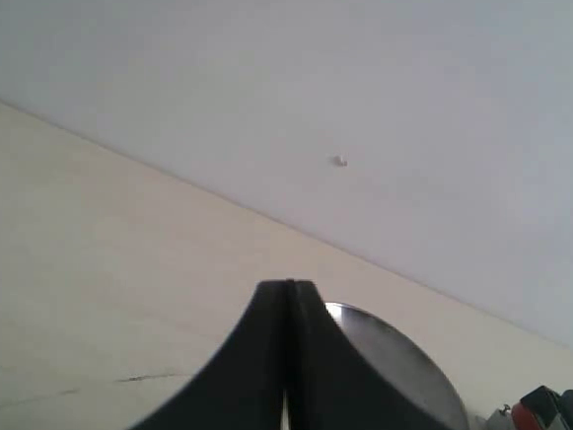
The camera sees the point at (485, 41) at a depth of 59 cm.
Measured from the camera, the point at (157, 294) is 46 cm away.
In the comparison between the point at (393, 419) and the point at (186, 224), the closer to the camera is the point at (393, 419).
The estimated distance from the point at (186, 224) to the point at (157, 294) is 14 cm.
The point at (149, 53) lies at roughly 60 cm from the camera.
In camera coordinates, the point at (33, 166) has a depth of 54 cm.
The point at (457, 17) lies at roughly 58 cm from the camera.
